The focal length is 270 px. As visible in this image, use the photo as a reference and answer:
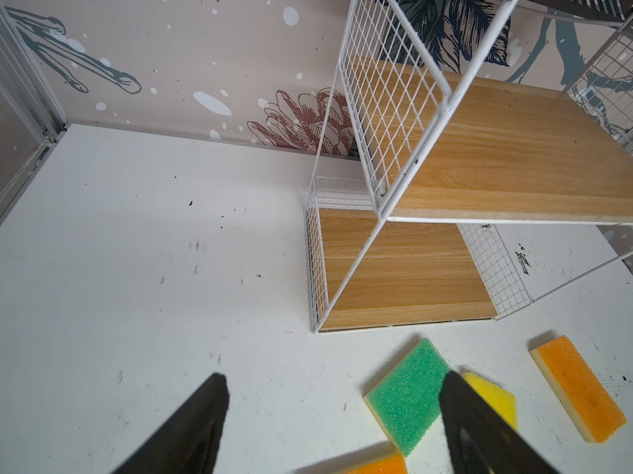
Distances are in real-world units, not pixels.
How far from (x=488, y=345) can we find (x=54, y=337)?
0.559 m

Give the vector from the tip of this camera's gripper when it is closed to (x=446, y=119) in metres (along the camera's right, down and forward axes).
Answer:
(0.052, -0.097, 0.017)

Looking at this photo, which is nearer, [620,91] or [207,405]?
[207,405]

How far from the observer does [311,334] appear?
36.1 centimetres

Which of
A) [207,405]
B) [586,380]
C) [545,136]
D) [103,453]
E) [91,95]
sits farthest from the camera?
[91,95]

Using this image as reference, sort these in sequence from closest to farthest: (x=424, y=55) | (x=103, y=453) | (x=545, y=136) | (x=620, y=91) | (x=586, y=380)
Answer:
(x=424, y=55) → (x=545, y=136) → (x=103, y=453) → (x=586, y=380) → (x=620, y=91)

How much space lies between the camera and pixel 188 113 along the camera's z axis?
510 mm

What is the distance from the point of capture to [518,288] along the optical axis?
18.33 inches

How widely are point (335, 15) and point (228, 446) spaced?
1.809ft

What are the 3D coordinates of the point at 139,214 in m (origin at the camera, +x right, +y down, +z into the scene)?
(-0.260, -0.031, 0.411)

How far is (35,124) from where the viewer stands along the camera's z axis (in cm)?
47.5

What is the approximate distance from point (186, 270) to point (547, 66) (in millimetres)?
711

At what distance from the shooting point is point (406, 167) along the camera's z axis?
0.139 metres

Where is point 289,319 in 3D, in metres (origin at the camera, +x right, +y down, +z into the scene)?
(-0.035, 0.104, 0.366)

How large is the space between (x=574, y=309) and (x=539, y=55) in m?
0.441

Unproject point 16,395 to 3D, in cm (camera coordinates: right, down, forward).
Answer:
(-29.4, 14.6, 28.4)

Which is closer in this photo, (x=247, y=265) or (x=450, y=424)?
(x=450, y=424)

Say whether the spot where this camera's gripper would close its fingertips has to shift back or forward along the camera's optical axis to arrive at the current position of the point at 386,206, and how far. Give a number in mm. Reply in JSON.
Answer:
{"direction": "forward", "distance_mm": 68}

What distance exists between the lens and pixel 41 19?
39.5cm

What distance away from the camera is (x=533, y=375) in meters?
0.386

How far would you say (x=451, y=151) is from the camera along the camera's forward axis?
20.6 cm

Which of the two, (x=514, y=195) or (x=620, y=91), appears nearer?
(x=514, y=195)

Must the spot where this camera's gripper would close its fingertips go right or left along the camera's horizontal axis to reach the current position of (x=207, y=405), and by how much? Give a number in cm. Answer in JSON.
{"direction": "left", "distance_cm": 3.7}

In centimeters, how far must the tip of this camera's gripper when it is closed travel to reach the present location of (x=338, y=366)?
27.4

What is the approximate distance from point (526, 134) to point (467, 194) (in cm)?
12.8

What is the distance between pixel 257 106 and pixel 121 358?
421 mm

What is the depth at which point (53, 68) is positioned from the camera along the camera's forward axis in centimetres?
44.3
